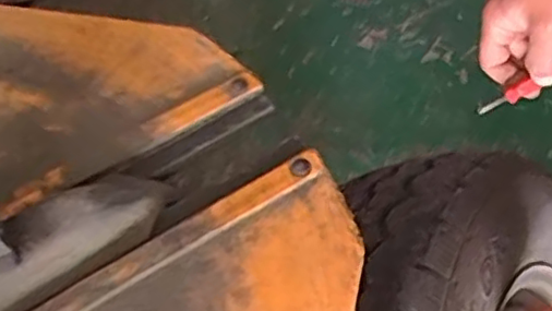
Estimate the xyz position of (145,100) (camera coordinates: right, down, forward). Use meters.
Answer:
(-0.081, -0.034, 0.430)

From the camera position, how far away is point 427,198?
53.0 centimetres

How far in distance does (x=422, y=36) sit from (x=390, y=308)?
0.950m

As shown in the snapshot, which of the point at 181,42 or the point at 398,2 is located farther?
the point at 398,2

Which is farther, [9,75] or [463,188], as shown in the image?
[463,188]

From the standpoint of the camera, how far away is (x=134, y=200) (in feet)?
1.267

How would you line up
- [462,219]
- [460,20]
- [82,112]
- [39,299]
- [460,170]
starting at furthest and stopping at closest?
1. [460,20]
2. [460,170]
3. [462,219]
4. [82,112]
5. [39,299]

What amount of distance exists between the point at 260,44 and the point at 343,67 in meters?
0.175

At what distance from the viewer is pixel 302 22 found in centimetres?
137.5

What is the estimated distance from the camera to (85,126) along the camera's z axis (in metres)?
0.422

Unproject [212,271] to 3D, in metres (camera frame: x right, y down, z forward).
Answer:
(-0.033, 0.061, 0.363)

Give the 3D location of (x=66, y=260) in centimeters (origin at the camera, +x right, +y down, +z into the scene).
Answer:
(-11.1, 5.5, 36.9)

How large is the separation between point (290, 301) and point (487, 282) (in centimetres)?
20.4

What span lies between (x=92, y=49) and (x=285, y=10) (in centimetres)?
96.9

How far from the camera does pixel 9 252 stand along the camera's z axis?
1.137 ft

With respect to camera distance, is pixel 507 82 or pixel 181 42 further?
pixel 507 82

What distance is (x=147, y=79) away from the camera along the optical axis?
0.439 meters

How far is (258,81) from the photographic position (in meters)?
0.430

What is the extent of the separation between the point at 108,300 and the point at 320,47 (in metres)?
1.025

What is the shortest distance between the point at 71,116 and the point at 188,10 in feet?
3.302

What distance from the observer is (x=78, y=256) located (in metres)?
0.373

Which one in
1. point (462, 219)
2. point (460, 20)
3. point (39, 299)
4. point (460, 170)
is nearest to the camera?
point (39, 299)

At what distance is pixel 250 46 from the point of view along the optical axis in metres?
1.343
